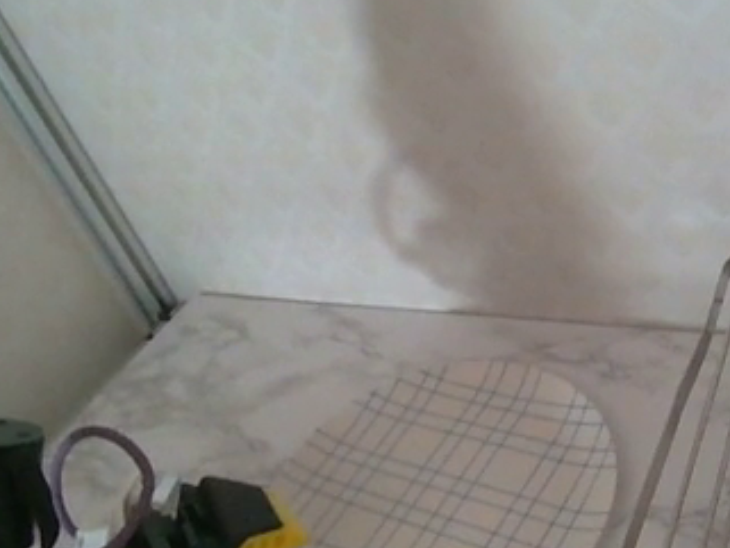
The spot at pixel (283, 533) has a depth from the camera of 508 millimeters.
In the real scene, the spot at pixel (262, 346) and the checked plate @ (444, 510) are separated by 305 millimeters, point to point.
The distance between the lens and the spot at pixel (401, 453) is 651 millimeters.
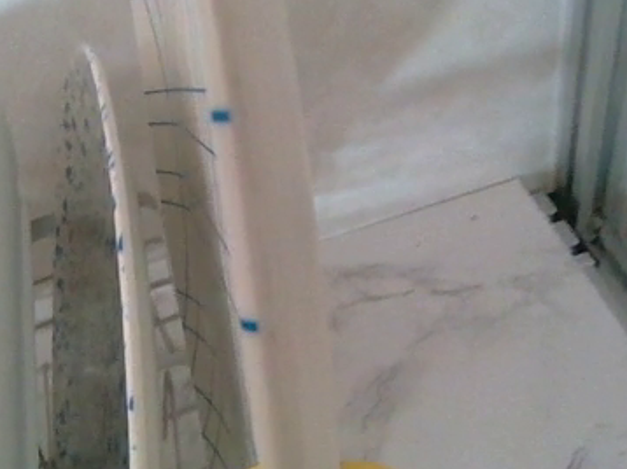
The spot at pixel (599, 182) has a depth from the camera of 437 millimeters.
In the real scene, the spot at pixel (510, 405) and the spot at pixel (20, 139) are separated by 284 millimeters, point to point.
The distance between the lens and the spot at pixel (314, 172) is 411 millimeters.
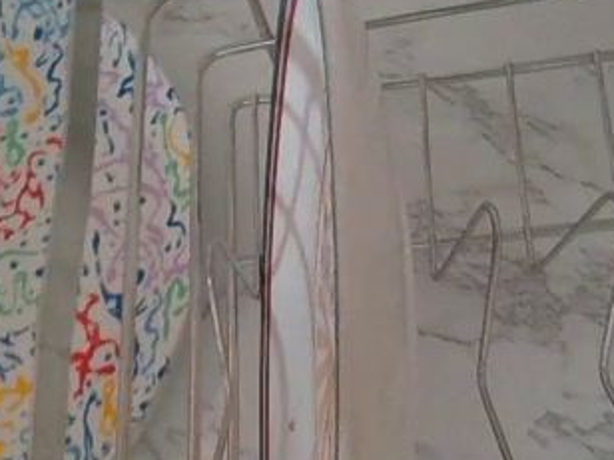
The spot at pixel (162, 363) has a depth from the camera of 266 millimeters.
In the real scene, the spot at pixel (150, 355) and the spot at pixel (206, 245) are separated by 51 millimeters, point to point.
The distance between the lens and the spot at pixel (182, 305) is 274 millimeters.
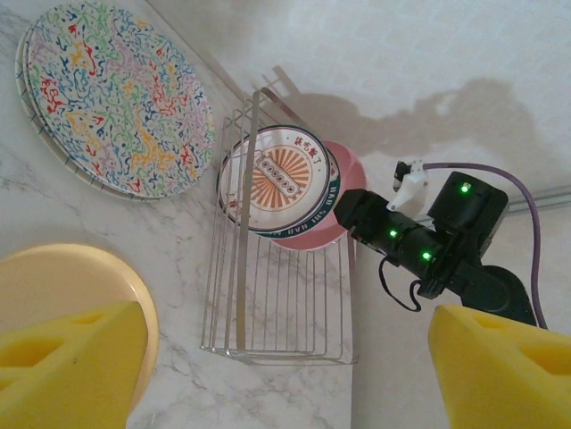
The white plate @ (279, 181) has a depth from the camera of 532 millimeters.
In the real scene, the white plate @ (279, 181) and the spot at pixel (517, 147) are separated by 497 millimeters, point to point.
The distance between the lens and the spot at pixel (517, 147) is 681 millimeters.
